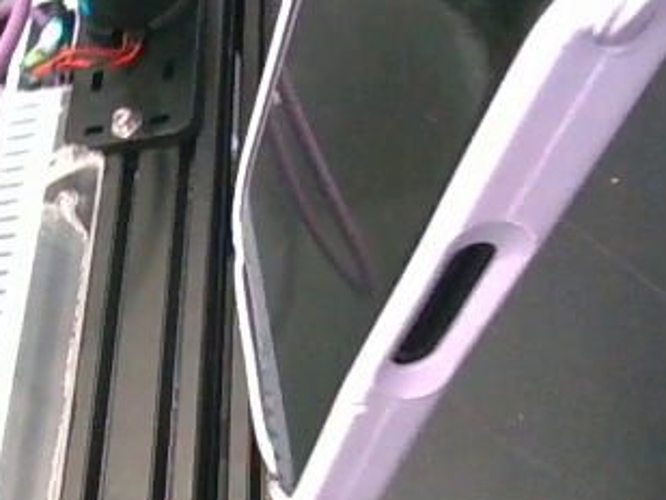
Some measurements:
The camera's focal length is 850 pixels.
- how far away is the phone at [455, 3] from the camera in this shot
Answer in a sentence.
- From the look of it, the phone at [455, 3] is 9.5 cm from the camera.
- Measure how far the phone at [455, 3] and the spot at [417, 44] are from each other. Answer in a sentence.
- The distance from the phone at [455, 3] to the spot at [417, 44] is 1.0 cm.
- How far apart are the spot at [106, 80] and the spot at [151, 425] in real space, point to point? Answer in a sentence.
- The segment joining the spot at [106, 80] and the spot at [151, 425] has a length of 19.9 cm.
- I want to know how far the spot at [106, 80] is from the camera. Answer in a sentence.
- The distance from the camera to the spot at [106, 80] is 44.9 cm.
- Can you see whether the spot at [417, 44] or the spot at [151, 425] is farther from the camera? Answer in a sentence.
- Of the spot at [417, 44] and the spot at [151, 425], the one sitting further away is the spot at [151, 425].
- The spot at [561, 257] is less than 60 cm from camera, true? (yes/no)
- yes
